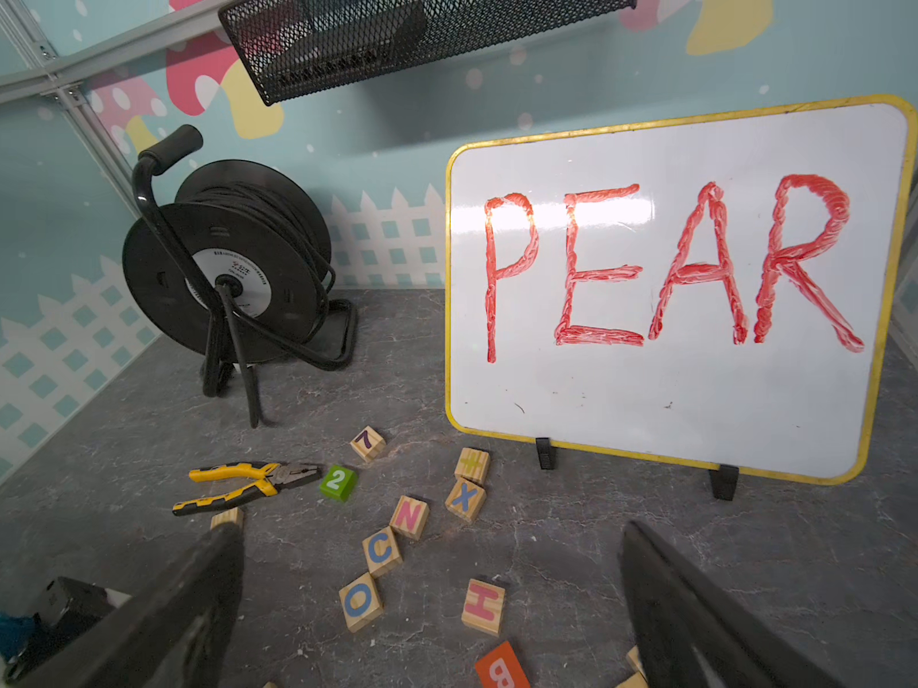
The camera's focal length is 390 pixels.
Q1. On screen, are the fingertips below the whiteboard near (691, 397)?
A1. Yes.

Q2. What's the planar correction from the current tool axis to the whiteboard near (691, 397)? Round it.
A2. It's 23 centimeters to the right and 12 centimeters down.

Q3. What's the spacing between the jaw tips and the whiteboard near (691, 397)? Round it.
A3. 34 centimeters, roughly.

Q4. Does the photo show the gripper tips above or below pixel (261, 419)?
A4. The gripper tips appear below pixel (261, 419) in the photo.

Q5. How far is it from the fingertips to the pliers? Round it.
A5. 42 centimeters from the fingertips.

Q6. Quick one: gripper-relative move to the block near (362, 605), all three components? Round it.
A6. 6 centimeters to the left, 26 centimeters down and 14 centimeters forward.

